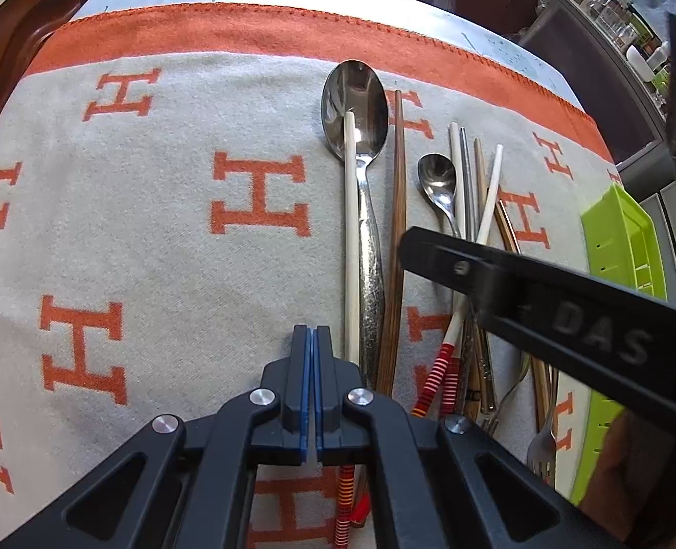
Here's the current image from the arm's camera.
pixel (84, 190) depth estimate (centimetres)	11.5
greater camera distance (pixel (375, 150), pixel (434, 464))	pixel (375, 150)
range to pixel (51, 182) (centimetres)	10.9
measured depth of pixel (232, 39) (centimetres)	16.4
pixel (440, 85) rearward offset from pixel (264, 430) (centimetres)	13.1
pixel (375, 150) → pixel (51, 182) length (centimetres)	18.0
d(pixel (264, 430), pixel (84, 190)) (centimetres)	14.1
